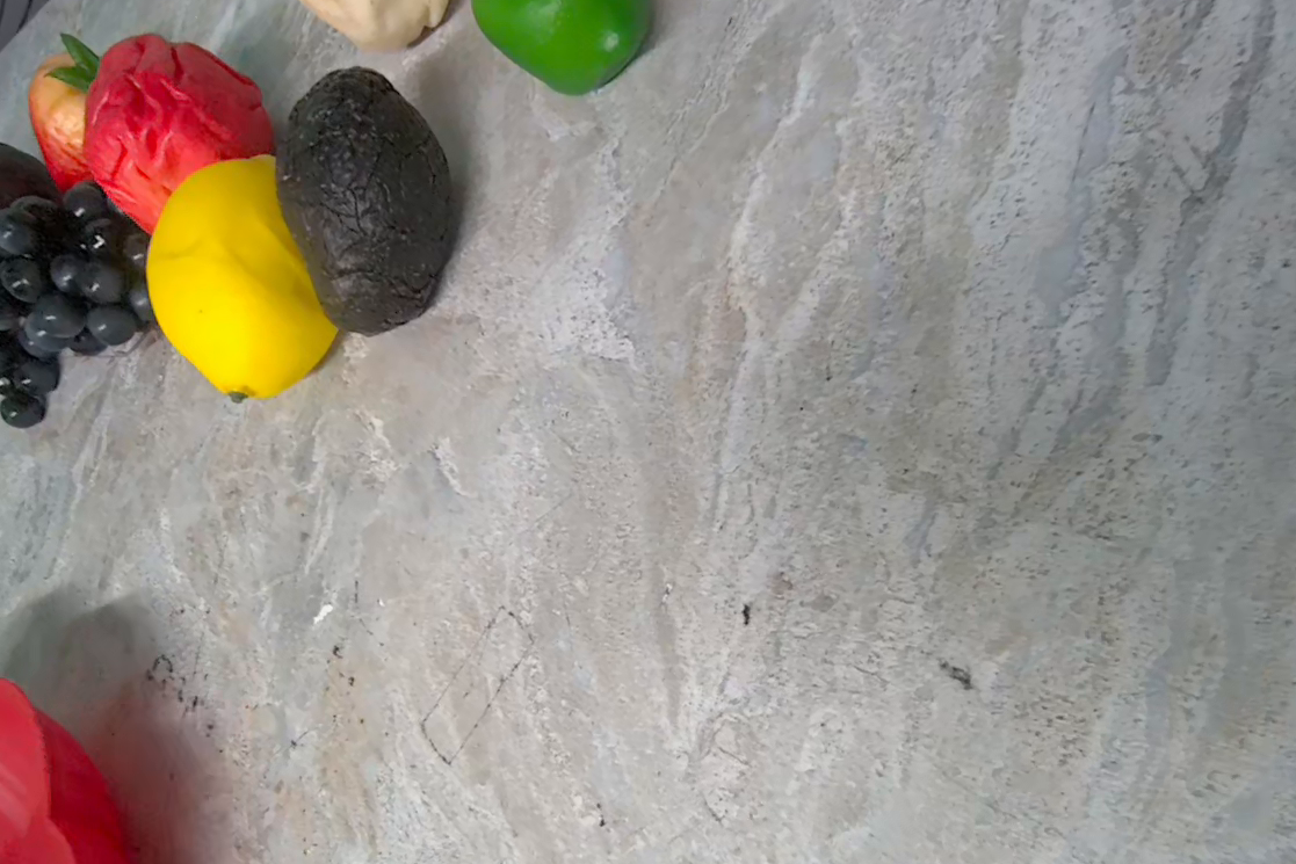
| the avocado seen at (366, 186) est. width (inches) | 2.3 |
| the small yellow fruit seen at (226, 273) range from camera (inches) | 11.0 |
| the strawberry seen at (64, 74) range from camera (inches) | 14.3 |
